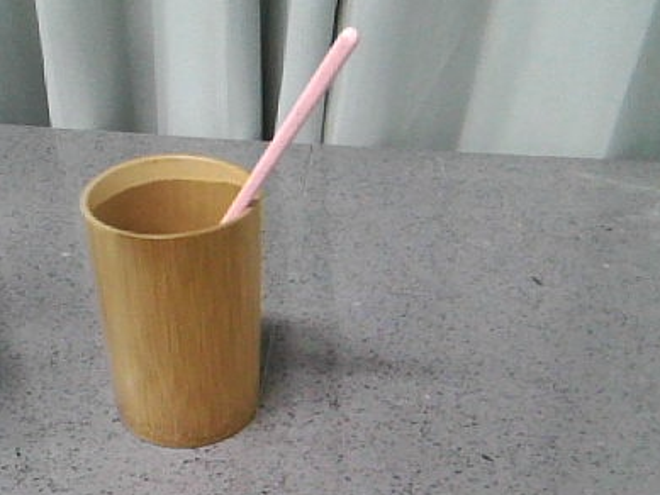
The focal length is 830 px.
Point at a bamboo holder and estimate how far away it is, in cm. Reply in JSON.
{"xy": [177, 299], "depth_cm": 36.9}
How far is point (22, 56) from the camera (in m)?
0.74
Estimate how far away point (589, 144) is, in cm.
69.3
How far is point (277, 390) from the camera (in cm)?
46.9
